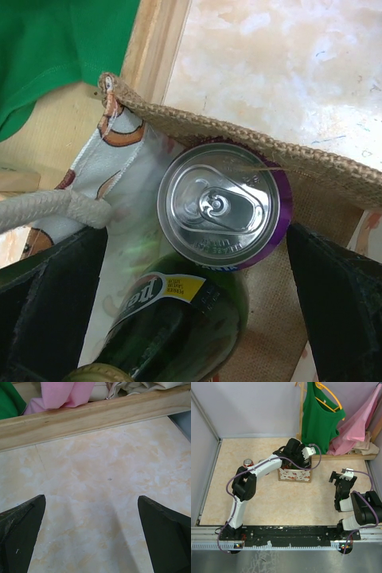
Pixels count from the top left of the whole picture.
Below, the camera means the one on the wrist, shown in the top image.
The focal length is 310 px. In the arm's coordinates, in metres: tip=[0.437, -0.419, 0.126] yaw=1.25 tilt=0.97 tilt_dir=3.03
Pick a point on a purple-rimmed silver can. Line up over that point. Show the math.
Purple-rimmed silver can: at (224, 206)
Going straight down, the gripper lands at: (196, 231)
Error right in the picture ~ 0.017 m
Error up in the picture ~ 0.012 m
Picture right, in the arm's axes = (cos(yaw), sin(yaw)) = (cos(1.25), sin(1.25)) = (0.315, 0.949)
Picture up, in the arm's axes = (-sin(yaw), cos(yaw)) = (-0.949, 0.315)
Move = error right * picture right + error up * picture up = 0.017 * (0.315, 0.949) + 0.012 * (-0.949, 0.315) = (-0.006, 0.020) m
Goal = tip + move = (0.437, -0.419) + (-0.006, 0.020) = (0.431, -0.399) m
Distance to move = sqrt((-0.006)**2 + 0.020**2) = 0.021 m
Lined up to begin with (within 0.02 m)? 0.021 >= 0.02, so no
